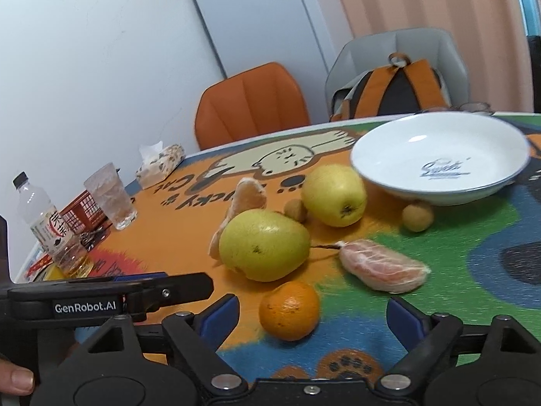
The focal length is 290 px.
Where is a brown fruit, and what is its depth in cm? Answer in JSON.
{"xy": [418, 216], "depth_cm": 23.2}
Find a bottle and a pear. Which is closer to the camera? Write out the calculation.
Bottle: pixel (70, 250), depth: about 37.0 cm
Pear: pixel (263, 245), depth: about 22.1 cm
Depths: 22.1 < 37.0
Closer: pear
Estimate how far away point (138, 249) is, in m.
0.396
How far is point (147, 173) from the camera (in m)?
0.630
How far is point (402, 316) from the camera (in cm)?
11.1
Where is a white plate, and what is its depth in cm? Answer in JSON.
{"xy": [439, 158], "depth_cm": 31.9}
